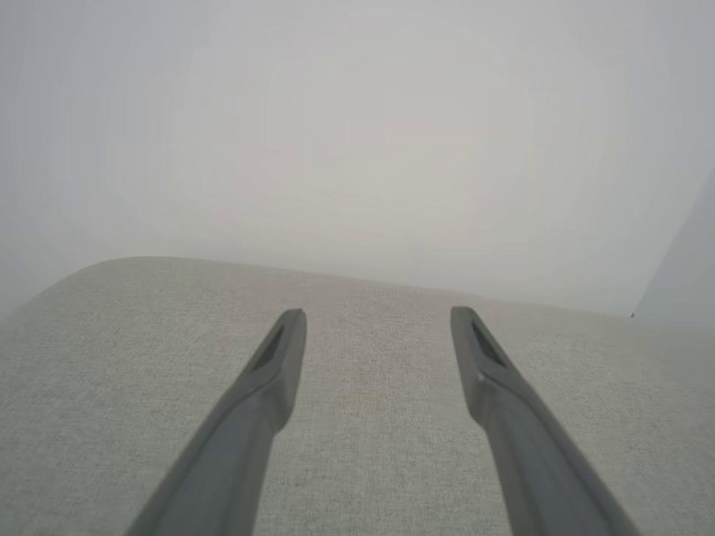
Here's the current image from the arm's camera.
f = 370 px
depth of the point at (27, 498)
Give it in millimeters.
Approx. 206 millimeters
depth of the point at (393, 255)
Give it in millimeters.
Approx. 696 millimeters
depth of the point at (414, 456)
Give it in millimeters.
Approx. 243 millimeters
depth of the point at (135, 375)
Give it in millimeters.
Approx. 288 millimeters
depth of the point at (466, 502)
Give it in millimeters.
Approx. 221 millimeters
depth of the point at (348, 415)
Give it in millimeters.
Approx. 267 millimeters
